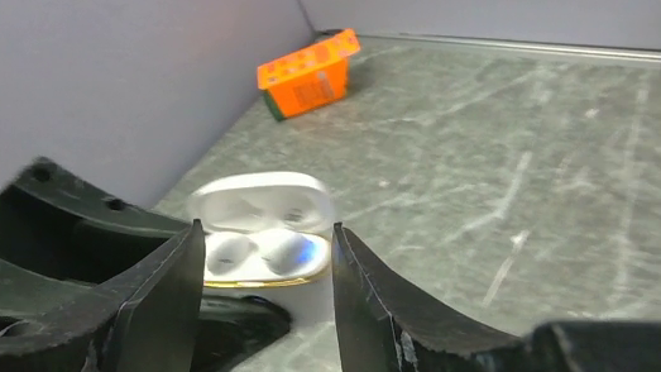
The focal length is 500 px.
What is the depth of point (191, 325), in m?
0.131
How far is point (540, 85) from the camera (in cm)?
63.9
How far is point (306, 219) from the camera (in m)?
0.173
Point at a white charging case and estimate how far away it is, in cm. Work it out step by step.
Position in the image: (267, 223)
Edges: (260, 174), (263, 286)
Apparent span = √((263 − 260)² + (286 − 174)²) = 112 px
Physical span ≈ 3.8 cm
Distance from the camera = focal length × physical span ÷ apparent span = 500 × 3.8 ÷ 112 = 17.0 cm
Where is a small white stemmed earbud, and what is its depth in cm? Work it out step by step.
Position in the image: (287, 249)
Edges: (262, 256), (311, 240)
Apparent span = √((311 − 262)² + (256 − 240)²) = 52 px
Physical span ≈ 1.7 cm
Distance from the camera = focal length × physical span ÷ apparent span = 500 × 1.7 ÷ 52 = 16.3 cm
